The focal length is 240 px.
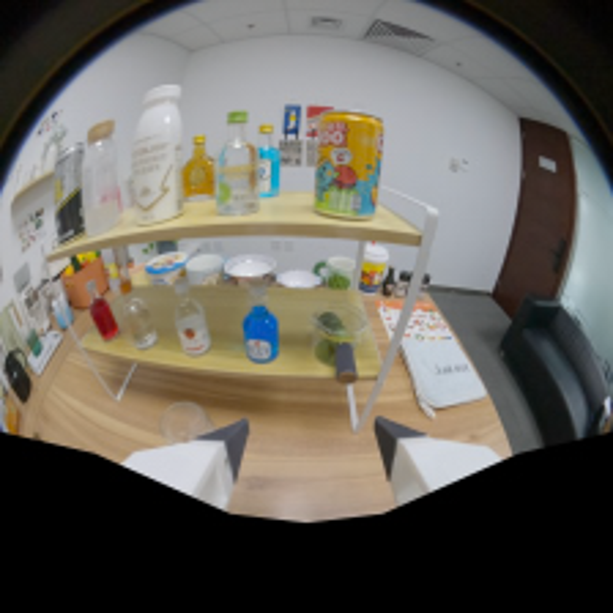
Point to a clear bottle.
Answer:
(236, 165)

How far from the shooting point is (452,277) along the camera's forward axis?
2242 millimetres

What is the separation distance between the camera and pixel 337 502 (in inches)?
10.09

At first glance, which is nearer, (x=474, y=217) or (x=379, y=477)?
(x=379, y=477)

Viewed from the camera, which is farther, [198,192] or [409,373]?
[409,373]

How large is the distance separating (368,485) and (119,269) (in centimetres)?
91.4

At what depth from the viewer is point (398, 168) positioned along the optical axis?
1650 mm

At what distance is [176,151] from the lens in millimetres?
157

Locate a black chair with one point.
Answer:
(554, 370)

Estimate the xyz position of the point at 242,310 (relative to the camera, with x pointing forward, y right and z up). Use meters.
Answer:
(0.360, -0.100, -0.004)

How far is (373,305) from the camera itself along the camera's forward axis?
68.5cm

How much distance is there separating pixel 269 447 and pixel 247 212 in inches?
13.18

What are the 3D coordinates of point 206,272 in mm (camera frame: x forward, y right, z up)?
(619, -277, 100)

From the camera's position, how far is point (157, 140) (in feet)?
0.44

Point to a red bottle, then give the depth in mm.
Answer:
[105,318], 258 mm

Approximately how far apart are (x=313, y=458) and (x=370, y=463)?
9.2 cm

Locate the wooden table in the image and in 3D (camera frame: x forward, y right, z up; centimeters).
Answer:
[307,466], at (30.6, 0.2, -24.1)

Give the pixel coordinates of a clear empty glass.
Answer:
(181, 420)

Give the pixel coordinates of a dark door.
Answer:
(540, 206)

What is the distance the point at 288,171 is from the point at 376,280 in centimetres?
146.9

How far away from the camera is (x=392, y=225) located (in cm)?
18.4

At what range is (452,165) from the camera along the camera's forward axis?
1.57 m

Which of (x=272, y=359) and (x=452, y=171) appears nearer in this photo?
(x=272, y=359)
